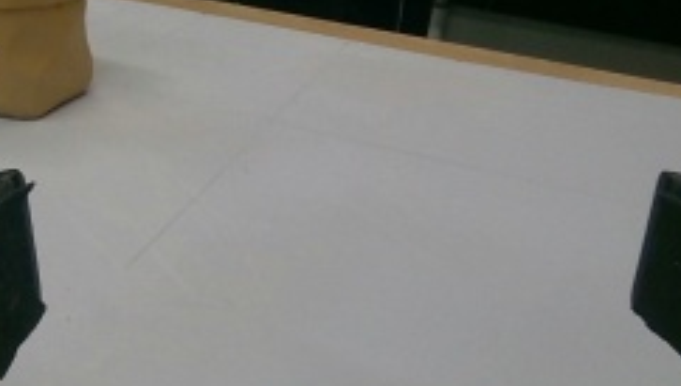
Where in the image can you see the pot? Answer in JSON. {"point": [7, 21]}
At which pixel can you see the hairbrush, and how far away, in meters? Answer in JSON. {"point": null, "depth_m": null}
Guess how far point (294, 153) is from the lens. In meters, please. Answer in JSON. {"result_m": 0.302}
